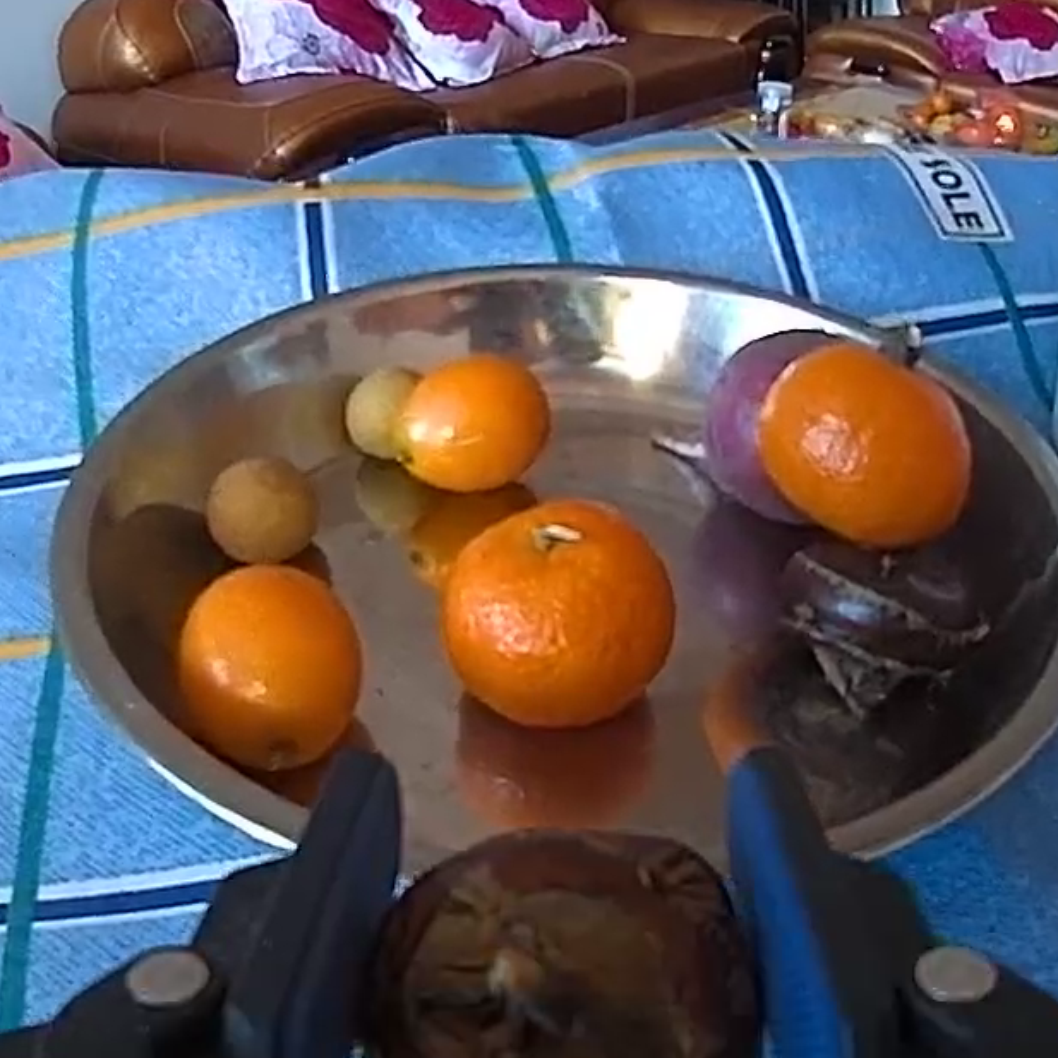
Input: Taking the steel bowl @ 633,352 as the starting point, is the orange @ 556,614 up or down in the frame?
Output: Down.
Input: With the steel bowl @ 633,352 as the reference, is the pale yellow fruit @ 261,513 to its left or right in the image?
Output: Left.
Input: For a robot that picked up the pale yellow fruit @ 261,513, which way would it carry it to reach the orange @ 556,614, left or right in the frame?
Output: Right.
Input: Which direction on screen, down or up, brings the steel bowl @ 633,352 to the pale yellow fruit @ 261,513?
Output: Down.
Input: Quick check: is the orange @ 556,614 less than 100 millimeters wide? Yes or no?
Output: Yes.
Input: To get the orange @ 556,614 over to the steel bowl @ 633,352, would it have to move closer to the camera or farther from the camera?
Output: Farther.
